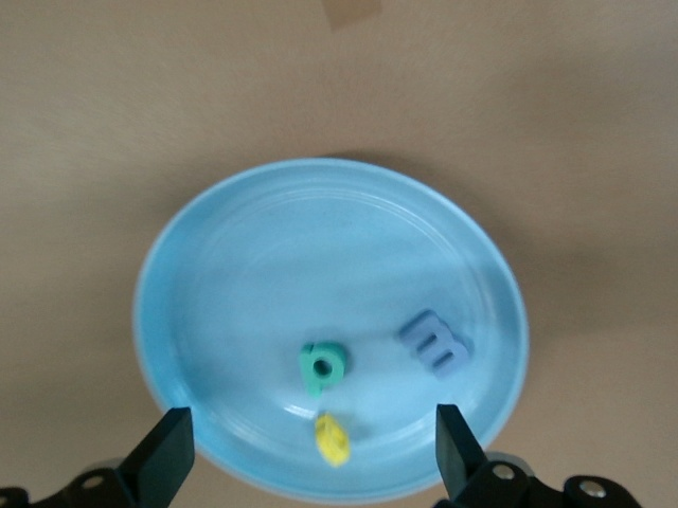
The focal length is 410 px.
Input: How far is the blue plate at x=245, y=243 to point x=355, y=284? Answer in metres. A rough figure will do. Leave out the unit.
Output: 0.06
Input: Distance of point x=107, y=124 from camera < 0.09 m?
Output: No
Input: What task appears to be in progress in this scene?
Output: Picking or placing small objects
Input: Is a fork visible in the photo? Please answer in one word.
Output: No
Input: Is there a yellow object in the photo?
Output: Yes, there is one.
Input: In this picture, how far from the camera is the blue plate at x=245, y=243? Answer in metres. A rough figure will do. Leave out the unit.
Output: 0.21
